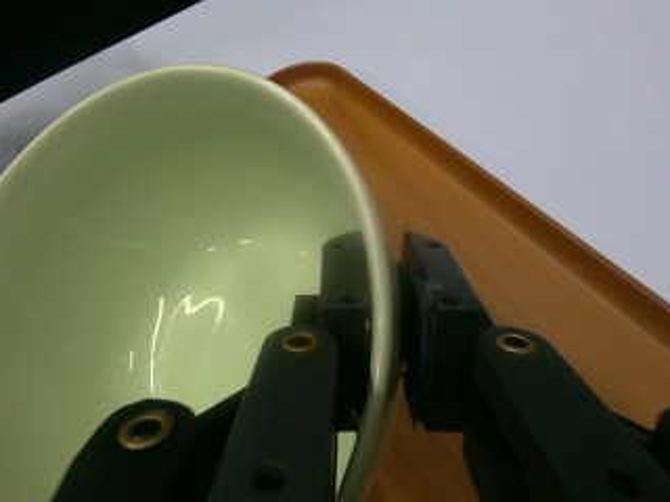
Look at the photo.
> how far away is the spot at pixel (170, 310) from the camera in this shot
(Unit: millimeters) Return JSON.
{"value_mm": 162}
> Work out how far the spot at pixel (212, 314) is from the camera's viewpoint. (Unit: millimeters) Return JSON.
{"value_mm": 157}
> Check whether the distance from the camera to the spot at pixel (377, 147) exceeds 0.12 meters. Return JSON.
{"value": true}
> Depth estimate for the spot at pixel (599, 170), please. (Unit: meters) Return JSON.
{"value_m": 0.214}
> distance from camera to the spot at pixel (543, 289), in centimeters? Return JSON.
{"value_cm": 18.4}
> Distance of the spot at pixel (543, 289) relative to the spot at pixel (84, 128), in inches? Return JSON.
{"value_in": 6.8}
